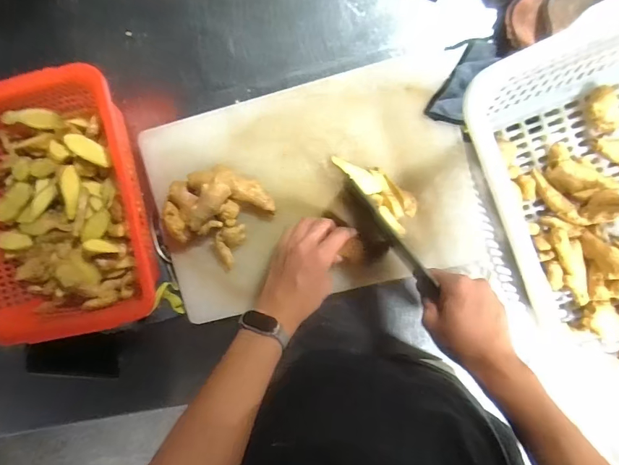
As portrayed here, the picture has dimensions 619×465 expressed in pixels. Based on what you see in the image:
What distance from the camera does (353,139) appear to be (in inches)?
22.89

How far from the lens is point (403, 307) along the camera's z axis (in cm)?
63.6

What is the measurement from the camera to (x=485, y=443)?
449 mm

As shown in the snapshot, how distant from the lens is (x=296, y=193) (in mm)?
593

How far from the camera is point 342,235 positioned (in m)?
0.533

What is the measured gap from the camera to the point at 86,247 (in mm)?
567

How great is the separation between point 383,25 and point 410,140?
0.553 ft

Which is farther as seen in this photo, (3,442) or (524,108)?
(3,442)

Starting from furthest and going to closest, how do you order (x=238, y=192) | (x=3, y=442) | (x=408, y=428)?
(x=3, y=442)
(x=238, y=192)
(x=408, y=428)

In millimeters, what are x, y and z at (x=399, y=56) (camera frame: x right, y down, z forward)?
(126, -246, 579)

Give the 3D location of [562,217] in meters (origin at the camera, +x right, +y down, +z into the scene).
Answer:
(0.338, -0.020, 0.554)

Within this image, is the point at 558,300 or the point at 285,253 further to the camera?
the point at 558,300

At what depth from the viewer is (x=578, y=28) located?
0.412m

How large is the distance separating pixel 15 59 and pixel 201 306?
1.838 ft

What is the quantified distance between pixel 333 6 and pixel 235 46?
0.151 m

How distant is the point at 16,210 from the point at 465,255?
640mm

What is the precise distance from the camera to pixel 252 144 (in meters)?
0.591

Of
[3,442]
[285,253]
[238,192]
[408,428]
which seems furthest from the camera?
[3,442]

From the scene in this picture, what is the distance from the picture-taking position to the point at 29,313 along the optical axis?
60.8cm

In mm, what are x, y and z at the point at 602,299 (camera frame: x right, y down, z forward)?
(391, 89, 555)

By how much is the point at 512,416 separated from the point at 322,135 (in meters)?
0.404

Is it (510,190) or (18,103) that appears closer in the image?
(510,190)

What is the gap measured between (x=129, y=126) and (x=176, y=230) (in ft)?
0.640
